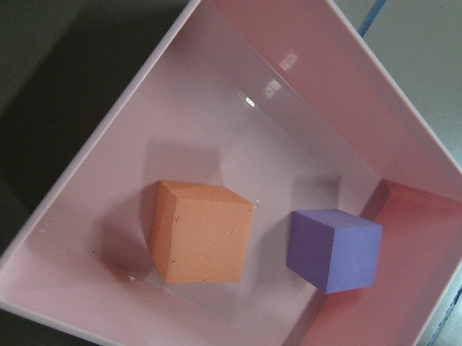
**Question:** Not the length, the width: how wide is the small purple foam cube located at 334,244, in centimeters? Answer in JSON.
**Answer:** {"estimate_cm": 8.4}

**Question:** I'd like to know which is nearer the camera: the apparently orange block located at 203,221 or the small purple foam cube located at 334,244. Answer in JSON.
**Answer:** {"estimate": "apparently orange block"}

